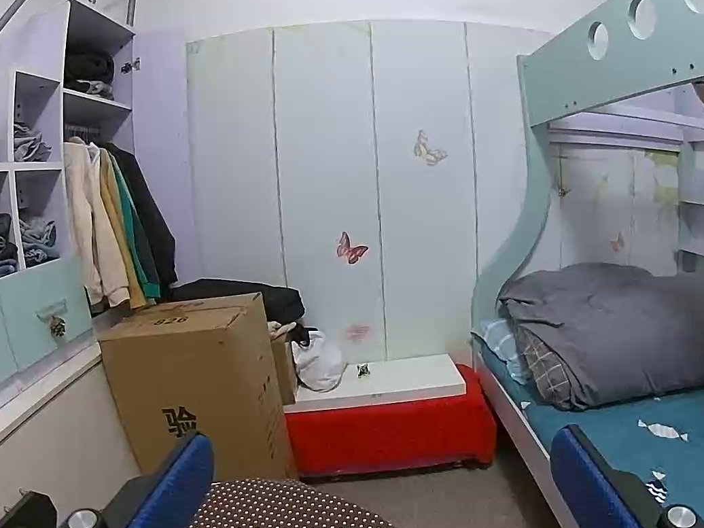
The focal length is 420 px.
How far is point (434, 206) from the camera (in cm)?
166.5
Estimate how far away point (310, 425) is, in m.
1.48
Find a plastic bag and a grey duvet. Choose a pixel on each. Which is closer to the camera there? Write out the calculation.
Plastic bag: at (321, 364), depth ≈ 157.7 cm
Grey duvet: at (601, 331), depth ≈ 120.1 cm
Comparison: 120.1 < 157.7
Answer: grey duvet
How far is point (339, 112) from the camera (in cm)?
153.9
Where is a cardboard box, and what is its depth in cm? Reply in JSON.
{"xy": [283, 352], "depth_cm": 147.9}
